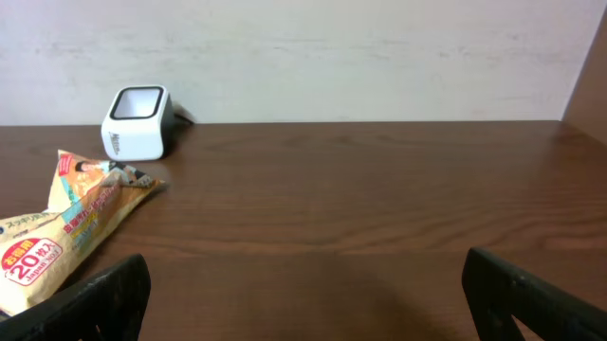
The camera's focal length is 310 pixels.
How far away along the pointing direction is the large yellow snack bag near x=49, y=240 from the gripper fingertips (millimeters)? 142
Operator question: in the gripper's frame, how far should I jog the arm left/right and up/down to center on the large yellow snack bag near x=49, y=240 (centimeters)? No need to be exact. left: 22, down: 9
